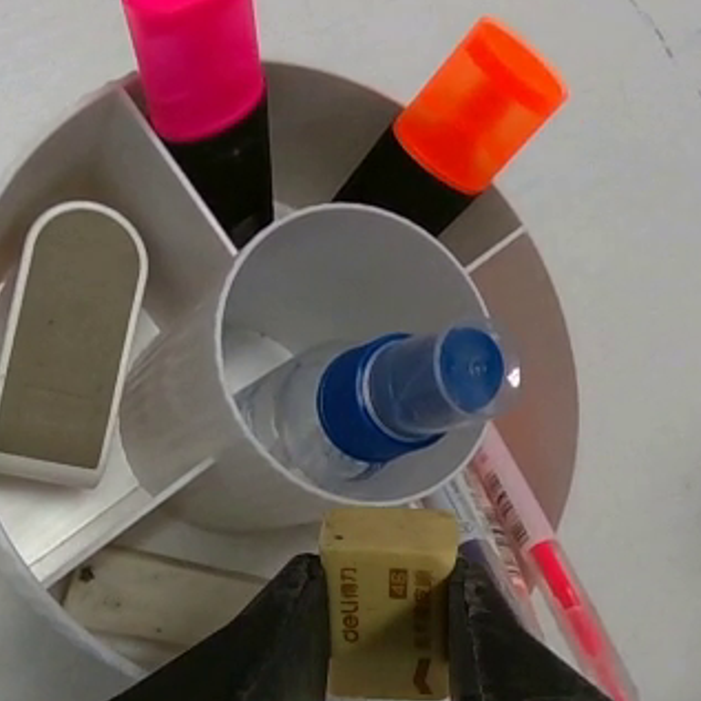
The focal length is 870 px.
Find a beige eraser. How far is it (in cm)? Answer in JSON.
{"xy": [388, 602], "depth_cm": 14.1}
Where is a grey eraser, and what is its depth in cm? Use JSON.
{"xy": [67, 341], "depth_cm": 19.8}
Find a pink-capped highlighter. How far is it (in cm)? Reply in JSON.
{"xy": [197, 43], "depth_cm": 16.2}
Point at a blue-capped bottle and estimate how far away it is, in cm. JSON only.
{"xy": [394, 390], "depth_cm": 14.8}
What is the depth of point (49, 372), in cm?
19.6
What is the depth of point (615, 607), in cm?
35.1
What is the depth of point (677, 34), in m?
0.403
